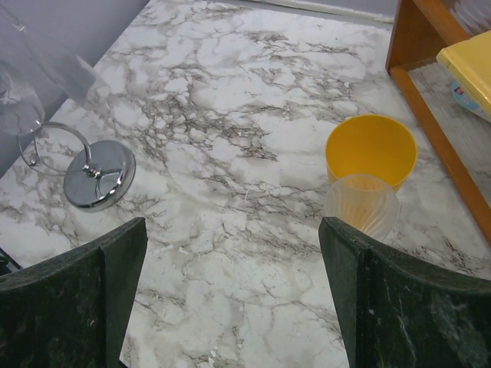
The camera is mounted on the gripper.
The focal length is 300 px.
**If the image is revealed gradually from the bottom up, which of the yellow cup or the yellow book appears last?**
the yellow book

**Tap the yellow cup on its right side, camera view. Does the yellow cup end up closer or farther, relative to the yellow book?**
farther

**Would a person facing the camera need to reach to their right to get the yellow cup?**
no

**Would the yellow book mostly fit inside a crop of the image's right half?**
yes

